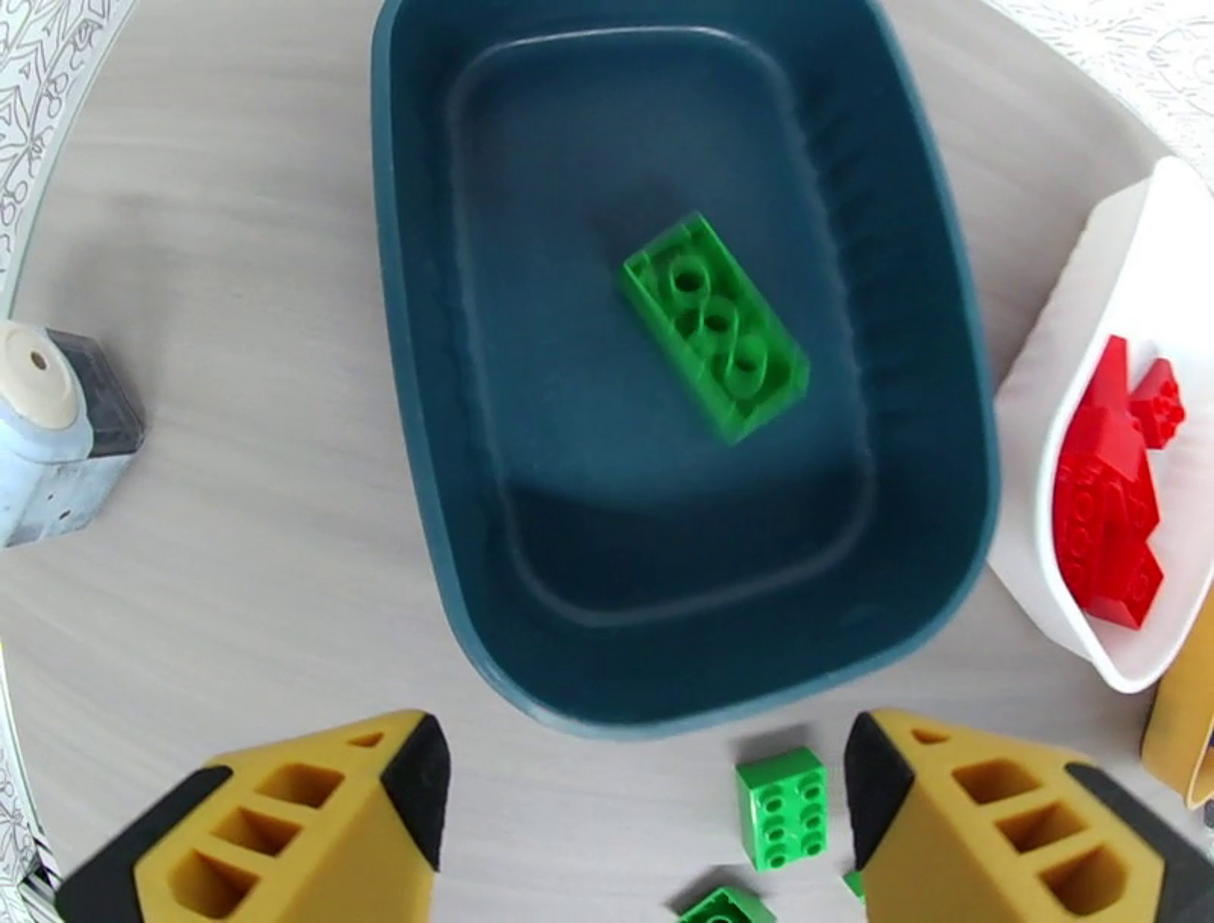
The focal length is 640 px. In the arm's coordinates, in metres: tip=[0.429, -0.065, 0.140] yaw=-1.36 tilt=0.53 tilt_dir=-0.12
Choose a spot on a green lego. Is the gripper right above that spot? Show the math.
Green lego: pixel (706, 311)
Spot straight below the gripper: (561, 598)
Offset right in the picture ≈ 0.042 m
Offset up in the picture ≈ 0.091 m
Picture right, in the arm's axes = (cos(yaw), sin(yaw)) = (cos(-1.36), sin(-1.36)) = (0.209, -0.978)
Picture up, in the arm's axes = (-sin(yaw), cos(yaw)) = (0.978, 0.209)
Move = offset right * picture right + offset up * picture up = 0.042 * (0.209, -0.978) + 0.091 * (0.978, 0.209) = (0.098, -0.022) m
New position = tip + move = (0.429, -0.065) + (0.098, -0.022) = (0.527, -0.087) m
Distance to move = sqrt(0.098^2 + (-0.022)^2) = 0.100 m
Lined up (within 0.02 m)? 0.100 >= 0.02, so no
